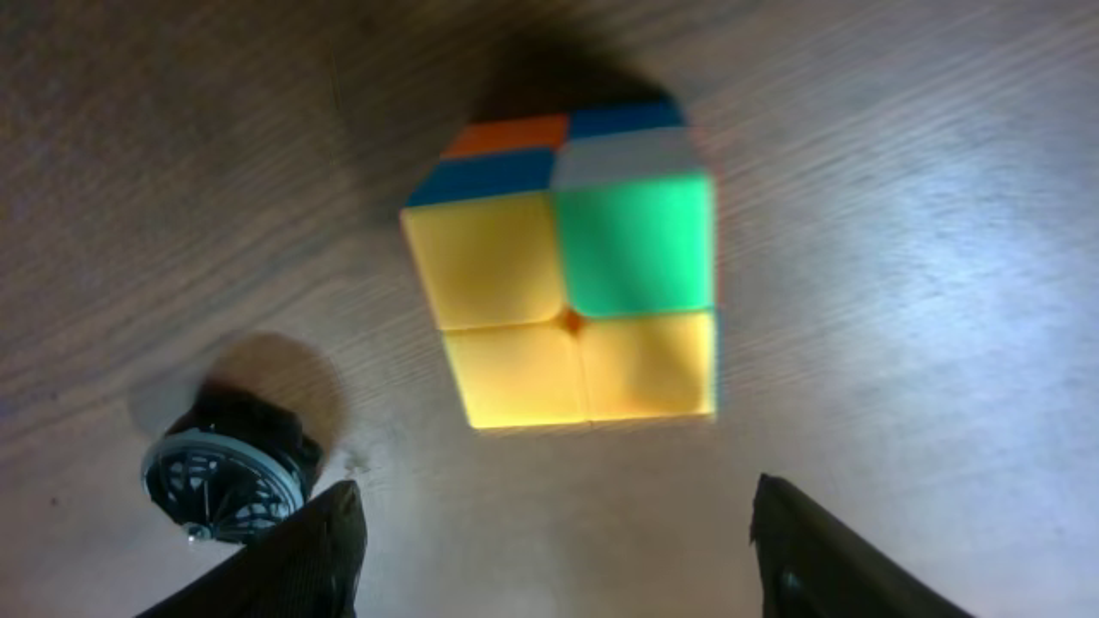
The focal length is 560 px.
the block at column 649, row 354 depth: 9.8 centimeters
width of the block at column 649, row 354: 2.3 centimeters
